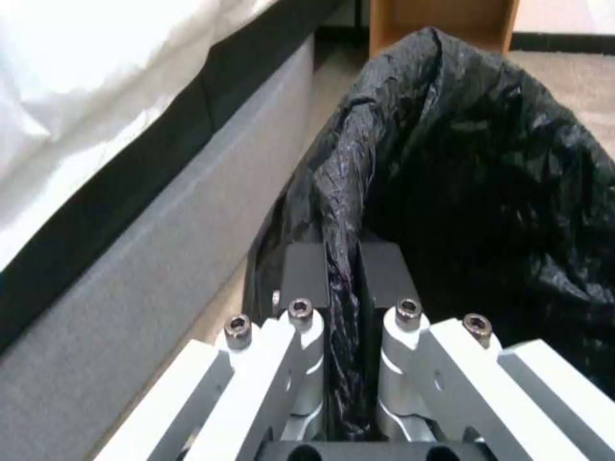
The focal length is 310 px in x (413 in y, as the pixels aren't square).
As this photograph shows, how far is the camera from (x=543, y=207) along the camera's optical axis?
0.193m

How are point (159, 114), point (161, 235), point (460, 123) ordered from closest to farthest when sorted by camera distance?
1. point (460, 123)
2. point (159, 114)
3. point (161, 235)

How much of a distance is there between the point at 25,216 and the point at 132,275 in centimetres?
16.0

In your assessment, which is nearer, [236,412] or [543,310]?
[236,412]

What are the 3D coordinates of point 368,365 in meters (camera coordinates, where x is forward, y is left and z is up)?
(0.104, -0.020, -0.033)

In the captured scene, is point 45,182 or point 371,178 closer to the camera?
point 371,178

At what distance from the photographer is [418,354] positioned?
87 mm

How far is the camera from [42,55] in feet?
0.757

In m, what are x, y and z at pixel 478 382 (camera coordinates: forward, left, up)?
(0.067, -0.036, -0.024)

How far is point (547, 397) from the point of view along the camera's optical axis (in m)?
0.069

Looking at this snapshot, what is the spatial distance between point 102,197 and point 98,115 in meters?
0.086

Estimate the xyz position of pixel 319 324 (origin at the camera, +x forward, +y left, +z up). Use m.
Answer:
(0.093, -0.003, -0.020)

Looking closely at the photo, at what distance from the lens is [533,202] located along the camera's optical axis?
194 mm

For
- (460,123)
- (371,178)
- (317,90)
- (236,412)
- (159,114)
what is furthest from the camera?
(317,90)

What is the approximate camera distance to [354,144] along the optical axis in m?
0.131

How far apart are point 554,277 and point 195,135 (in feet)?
1.461

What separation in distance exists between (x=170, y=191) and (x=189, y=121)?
0.266ft

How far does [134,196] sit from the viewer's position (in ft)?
1.279

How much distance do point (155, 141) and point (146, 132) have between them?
0.018 meters

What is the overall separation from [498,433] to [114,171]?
39.6 centimetres

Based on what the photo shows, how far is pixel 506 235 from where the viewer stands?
0.206 meters

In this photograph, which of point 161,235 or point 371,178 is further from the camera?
point 161,235

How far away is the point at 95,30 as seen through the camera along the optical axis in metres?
0.260
